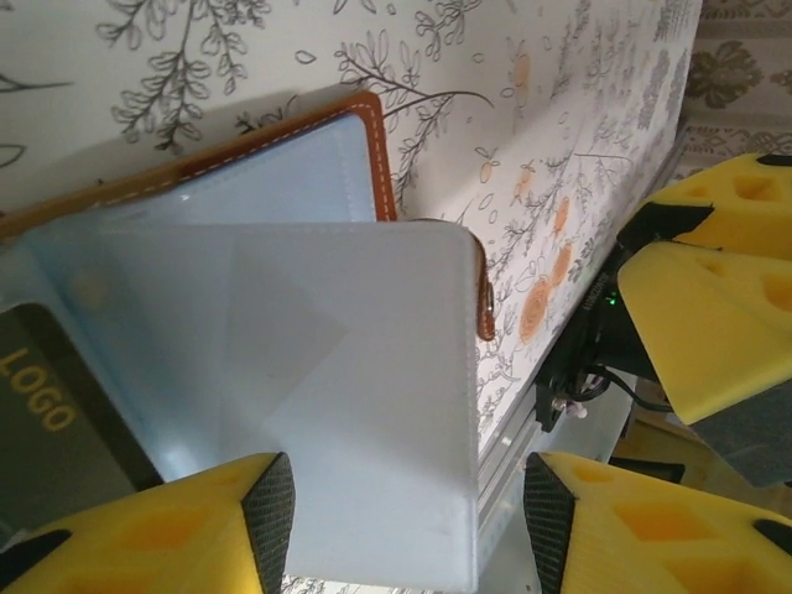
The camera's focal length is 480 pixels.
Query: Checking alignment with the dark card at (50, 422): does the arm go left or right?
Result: Left.
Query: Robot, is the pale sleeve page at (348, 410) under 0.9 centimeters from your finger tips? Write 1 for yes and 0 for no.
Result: 0
